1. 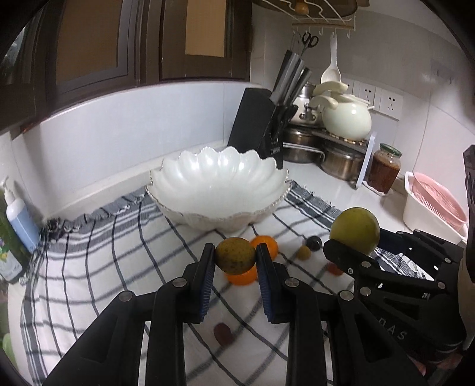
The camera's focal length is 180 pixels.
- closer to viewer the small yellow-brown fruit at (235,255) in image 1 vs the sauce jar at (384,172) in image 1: the small yellow-brown fruit
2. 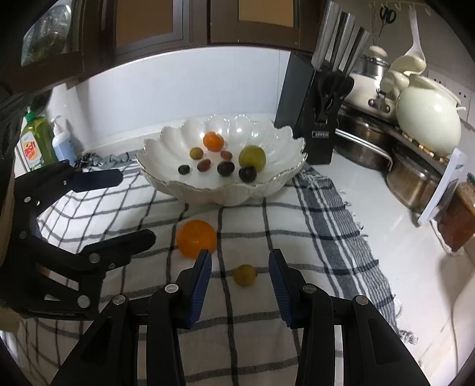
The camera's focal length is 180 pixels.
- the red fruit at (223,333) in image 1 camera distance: 0.169 m
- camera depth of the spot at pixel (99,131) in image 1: 0.301 m
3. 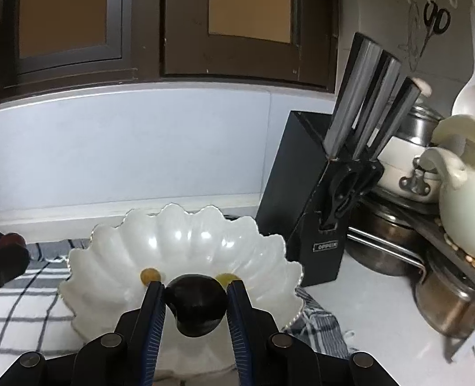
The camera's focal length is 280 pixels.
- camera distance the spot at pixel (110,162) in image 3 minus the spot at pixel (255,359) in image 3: 0.341 m
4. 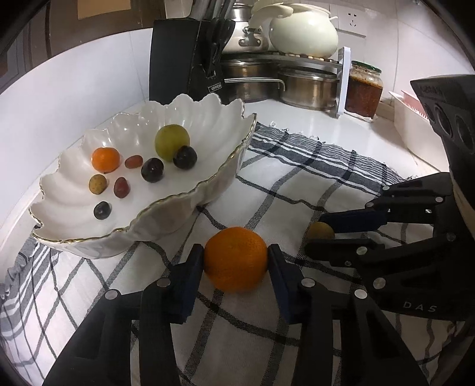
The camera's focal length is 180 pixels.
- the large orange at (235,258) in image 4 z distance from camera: 0.104 m
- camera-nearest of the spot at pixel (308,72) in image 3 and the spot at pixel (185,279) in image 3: the spot at pixel (185,279) in image 3
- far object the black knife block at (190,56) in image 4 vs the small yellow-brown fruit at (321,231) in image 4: the black knife block
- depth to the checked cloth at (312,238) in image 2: 0.224 m
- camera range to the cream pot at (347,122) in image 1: 0.391 m
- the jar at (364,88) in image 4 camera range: 0.291 m
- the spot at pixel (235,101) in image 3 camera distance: 0.437 m
